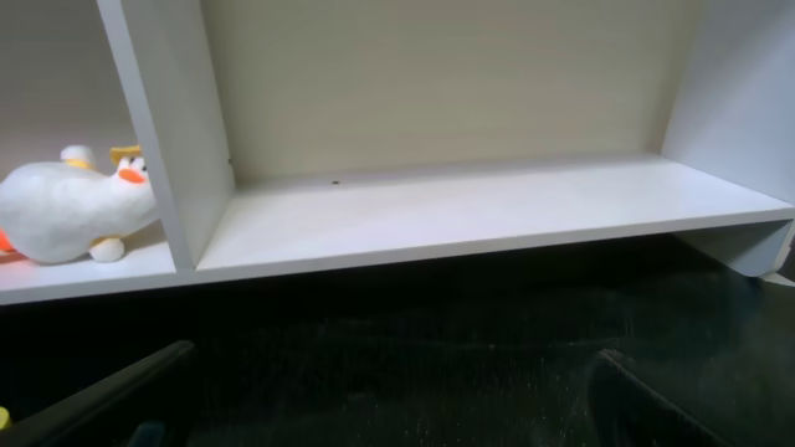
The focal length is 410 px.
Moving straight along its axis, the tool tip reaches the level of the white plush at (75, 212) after 17.9cm.
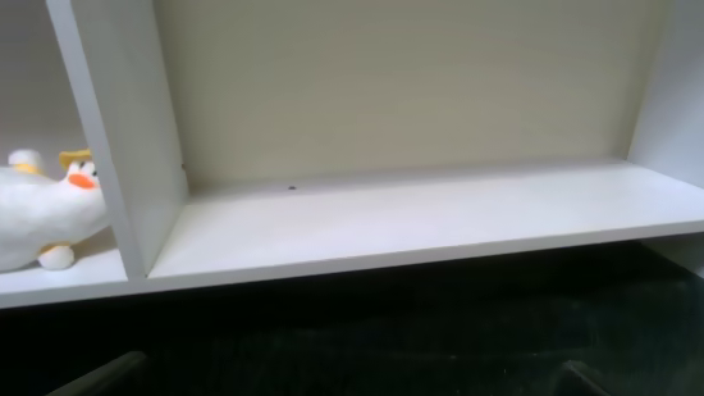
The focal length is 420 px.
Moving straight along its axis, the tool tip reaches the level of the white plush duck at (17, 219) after 17.8cm.
